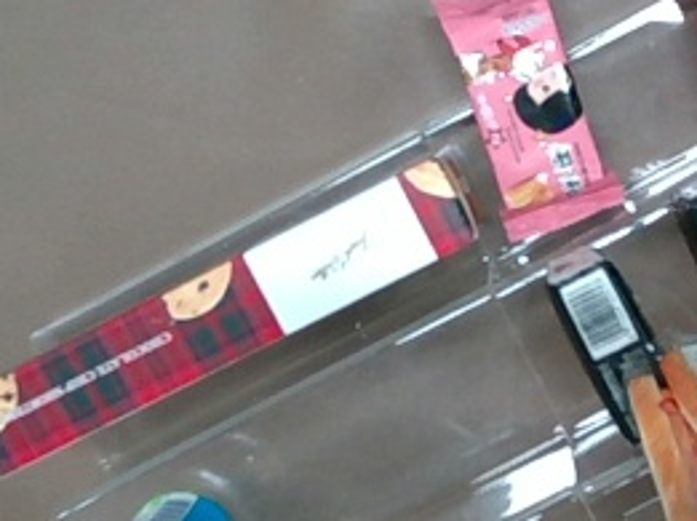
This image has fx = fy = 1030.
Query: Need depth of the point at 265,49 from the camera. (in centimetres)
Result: Close to 54.9 centimetres.
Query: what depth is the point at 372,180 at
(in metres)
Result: Maybe 0.546 metres.
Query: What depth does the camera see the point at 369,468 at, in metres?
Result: Depth: 0.559 metres.
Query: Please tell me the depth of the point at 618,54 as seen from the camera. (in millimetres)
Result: Roughly 517 millimetres.
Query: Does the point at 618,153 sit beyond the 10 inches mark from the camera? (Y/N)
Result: Y.
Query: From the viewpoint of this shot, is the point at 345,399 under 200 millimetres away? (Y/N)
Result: N.
